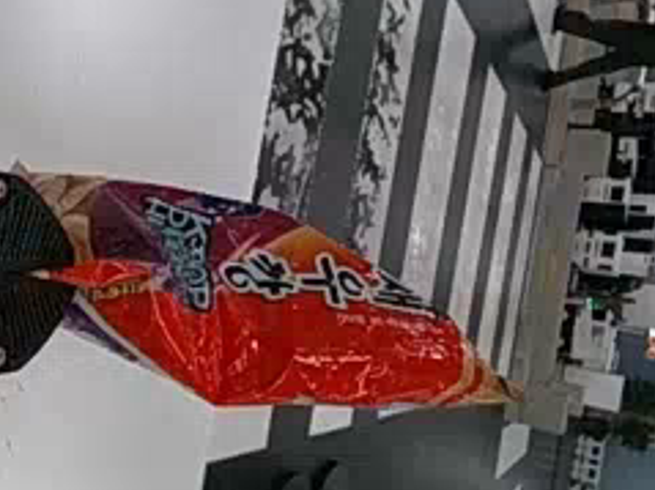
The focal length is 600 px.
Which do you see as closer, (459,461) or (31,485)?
(31,485)

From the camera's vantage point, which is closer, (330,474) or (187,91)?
(187,91)

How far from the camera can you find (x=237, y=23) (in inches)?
20.08

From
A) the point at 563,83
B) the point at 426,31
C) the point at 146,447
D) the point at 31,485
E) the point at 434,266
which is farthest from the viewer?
the point at 563,83

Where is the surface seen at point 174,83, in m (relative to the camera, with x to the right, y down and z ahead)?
(-0.118, -0.123, 0.449)

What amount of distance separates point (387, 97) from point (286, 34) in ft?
2.795

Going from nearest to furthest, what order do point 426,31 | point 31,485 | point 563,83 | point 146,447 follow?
point 31,485 → point 146,447 → point 426,31 → point 563,83

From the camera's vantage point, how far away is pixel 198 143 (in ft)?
1.579

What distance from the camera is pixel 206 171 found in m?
0.494

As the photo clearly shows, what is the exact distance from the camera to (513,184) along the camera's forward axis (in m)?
5.095

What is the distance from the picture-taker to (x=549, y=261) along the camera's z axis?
22.231 feet

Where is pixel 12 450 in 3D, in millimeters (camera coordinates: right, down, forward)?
(-200, 131, 351)

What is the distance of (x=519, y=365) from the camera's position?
6.274m

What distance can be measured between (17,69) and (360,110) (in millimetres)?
2186

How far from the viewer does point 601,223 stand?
847.7 centimetres

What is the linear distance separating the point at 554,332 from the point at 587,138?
233.1 centimetres

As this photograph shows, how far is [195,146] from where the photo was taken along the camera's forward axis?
47.9 cm

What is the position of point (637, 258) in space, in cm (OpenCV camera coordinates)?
(425.1, 20.3, 876.6)

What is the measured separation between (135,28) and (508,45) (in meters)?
4.396

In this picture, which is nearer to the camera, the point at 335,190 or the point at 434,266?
the point at 335,190

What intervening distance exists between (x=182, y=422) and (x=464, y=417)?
447.2 cm

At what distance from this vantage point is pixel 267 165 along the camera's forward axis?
1905 mm

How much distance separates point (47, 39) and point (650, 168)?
983.2cm
